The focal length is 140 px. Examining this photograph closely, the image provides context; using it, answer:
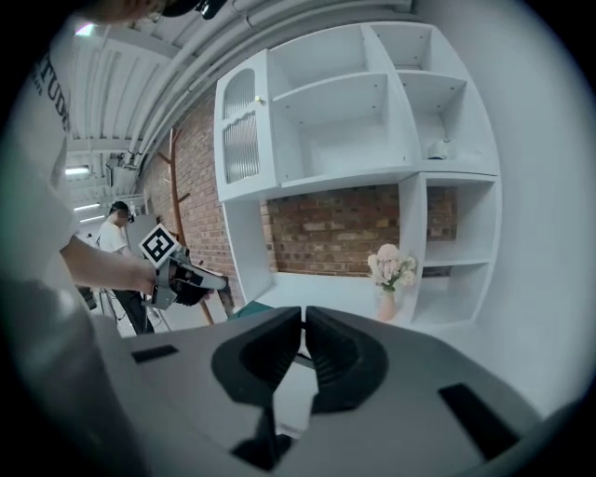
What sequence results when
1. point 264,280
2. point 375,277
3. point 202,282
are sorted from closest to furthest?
point 202,282 < point 375,277 < point 264,280

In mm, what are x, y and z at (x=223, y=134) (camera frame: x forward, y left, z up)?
(460, 322, 430)

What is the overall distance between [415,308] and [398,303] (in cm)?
11.1

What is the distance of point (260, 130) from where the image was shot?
392mm

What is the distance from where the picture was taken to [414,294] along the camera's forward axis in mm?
345

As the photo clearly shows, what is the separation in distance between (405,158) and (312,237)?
21.89 inches

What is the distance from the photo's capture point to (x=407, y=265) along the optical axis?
332 millimetres

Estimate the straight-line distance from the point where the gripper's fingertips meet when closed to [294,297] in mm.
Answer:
625

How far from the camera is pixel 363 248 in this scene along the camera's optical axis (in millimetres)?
675

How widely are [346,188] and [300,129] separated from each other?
1.187ft

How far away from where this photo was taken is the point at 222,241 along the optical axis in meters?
1.078

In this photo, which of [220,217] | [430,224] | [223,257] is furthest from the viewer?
[223,257]

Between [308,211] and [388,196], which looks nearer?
[388,196]

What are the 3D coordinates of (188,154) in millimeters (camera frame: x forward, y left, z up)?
(1043, 1120, 833)

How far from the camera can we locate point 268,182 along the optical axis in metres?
0.424

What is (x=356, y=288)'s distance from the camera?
630mm

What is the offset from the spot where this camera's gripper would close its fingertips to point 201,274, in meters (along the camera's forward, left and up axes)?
(0.130, 0.189, -0.018)

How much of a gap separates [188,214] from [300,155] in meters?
1.337

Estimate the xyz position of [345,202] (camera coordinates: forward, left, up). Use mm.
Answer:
(657, -213, 174)

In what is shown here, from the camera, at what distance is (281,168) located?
1.435 feet

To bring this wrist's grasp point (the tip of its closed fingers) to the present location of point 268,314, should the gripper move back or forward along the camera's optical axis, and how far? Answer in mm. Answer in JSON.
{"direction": "back", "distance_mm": 20}

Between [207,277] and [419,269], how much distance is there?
53.2 cm

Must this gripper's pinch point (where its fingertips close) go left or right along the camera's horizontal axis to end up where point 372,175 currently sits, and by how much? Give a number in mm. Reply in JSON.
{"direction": "right", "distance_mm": 209}

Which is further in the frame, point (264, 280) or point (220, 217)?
point (220, 217)

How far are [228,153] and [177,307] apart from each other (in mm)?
1050

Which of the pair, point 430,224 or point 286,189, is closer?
point 286,189

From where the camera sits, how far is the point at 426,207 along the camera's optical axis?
292 mm
